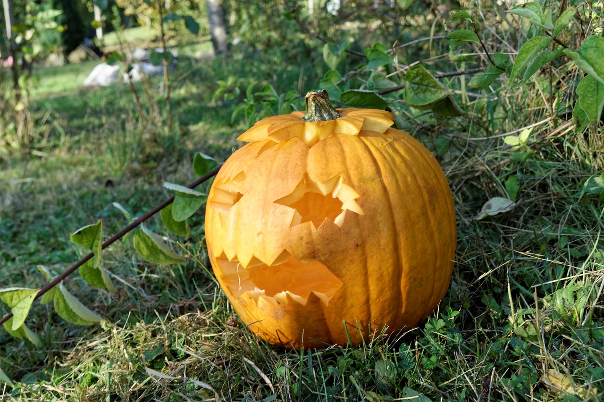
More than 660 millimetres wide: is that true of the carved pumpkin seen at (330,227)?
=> no
